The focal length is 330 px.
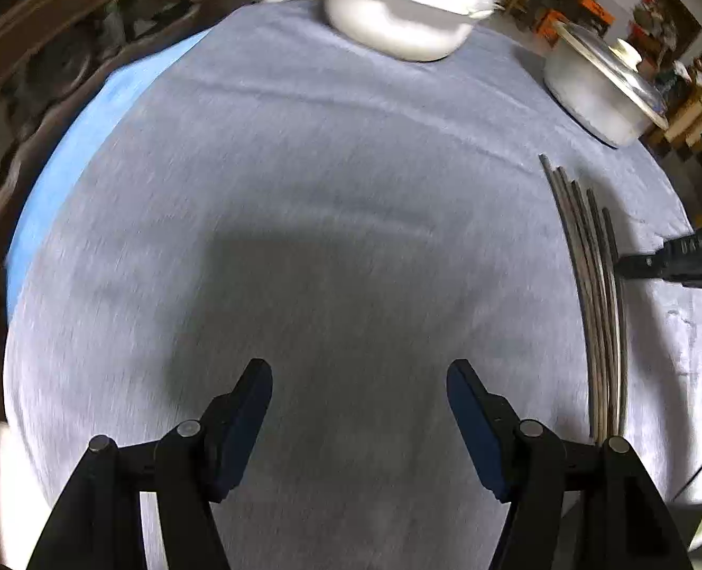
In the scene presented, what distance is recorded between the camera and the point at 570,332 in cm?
17.8

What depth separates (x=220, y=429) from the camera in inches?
2.90

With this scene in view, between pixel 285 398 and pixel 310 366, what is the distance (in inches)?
0.72

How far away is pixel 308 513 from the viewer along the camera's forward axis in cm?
11.6

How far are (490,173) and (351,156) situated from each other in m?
0.107

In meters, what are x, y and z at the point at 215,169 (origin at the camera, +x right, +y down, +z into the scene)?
(-0.080, -0.068, 0.171)

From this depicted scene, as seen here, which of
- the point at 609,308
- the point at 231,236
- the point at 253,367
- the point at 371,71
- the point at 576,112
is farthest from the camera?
the point at 576,112

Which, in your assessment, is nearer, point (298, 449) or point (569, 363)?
point (298, 449)

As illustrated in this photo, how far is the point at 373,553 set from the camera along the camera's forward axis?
11.2cm

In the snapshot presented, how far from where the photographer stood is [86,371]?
11.6 centimetres

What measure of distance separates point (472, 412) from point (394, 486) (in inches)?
2.65

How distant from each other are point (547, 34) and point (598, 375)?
4.282 meters

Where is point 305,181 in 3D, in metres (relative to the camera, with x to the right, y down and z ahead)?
(-0.026, -0.060, 0.180)

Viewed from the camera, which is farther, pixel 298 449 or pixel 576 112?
pixel 576 112

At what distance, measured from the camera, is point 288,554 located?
10.6cm

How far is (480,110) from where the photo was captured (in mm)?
253

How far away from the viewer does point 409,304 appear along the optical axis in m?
0.163

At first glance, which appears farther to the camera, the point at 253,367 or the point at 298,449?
the point at 298,449

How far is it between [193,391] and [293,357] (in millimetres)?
49

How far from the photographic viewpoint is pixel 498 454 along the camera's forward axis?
0.068 meters

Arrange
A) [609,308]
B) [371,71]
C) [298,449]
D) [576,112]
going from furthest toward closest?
[576,112], [371,71], [609,308], [298,449]

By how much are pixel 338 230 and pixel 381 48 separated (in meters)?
0.207

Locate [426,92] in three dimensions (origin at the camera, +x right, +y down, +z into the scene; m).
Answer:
(0.066, -0.169, 0.244)
